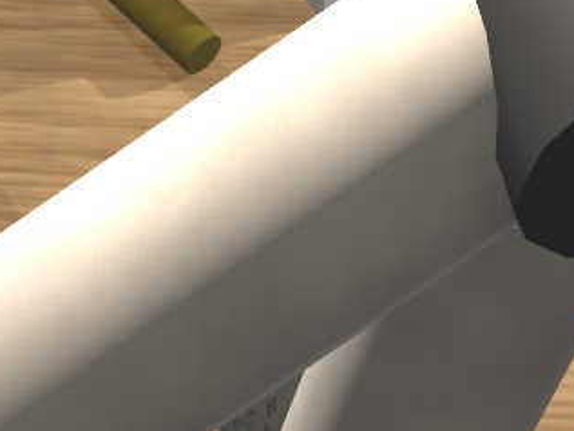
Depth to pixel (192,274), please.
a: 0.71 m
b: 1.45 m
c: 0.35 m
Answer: a
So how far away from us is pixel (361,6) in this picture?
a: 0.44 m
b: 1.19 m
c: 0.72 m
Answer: c
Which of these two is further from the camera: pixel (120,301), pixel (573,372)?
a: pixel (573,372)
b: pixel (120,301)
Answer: a
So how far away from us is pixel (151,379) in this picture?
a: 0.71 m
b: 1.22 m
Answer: a
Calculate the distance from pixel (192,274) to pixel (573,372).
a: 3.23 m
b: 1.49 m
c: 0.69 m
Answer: c
